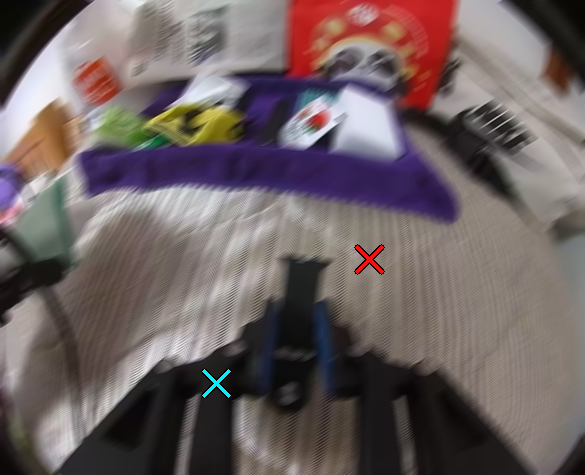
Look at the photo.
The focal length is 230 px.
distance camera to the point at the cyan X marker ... 5.9 centimetres
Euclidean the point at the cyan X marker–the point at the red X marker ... 12.0 centimetres
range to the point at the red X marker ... 14.6 centimetres
